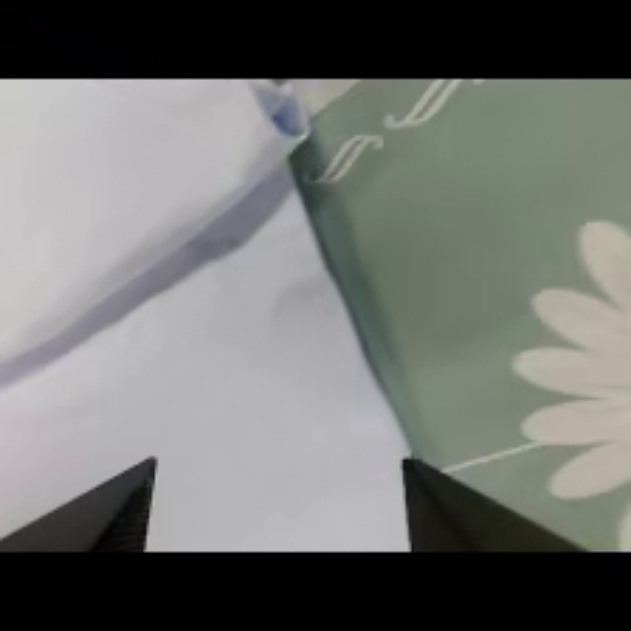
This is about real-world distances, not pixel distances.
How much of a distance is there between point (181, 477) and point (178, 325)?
0.261 feet

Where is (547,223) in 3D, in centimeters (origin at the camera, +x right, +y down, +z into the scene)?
(8.5, -3.9, 20.0)

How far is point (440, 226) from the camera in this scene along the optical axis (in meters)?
0.22

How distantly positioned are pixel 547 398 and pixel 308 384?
9.3 centimetres

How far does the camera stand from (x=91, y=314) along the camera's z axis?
33.1 cm

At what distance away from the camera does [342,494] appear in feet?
0.89

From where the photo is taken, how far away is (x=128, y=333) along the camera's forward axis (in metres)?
0.32

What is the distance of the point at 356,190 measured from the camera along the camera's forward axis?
0.765 ft

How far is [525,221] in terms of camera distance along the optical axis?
0.668 ft

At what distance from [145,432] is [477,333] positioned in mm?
181

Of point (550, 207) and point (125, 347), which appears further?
point (125, 347)

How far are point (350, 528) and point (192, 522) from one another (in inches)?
3.64

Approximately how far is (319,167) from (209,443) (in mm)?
140

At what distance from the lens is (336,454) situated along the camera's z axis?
269mm

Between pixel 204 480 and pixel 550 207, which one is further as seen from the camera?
pixel 204 480

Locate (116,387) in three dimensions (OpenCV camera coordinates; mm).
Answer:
(-81, 19, 335)

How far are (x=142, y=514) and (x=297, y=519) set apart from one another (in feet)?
0.41

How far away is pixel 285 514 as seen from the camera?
0.29 meters

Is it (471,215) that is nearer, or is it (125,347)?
(471,215)

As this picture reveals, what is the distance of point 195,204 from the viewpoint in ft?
0.91

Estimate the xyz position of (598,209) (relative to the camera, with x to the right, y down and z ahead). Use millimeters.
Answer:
(96, -42, 191)
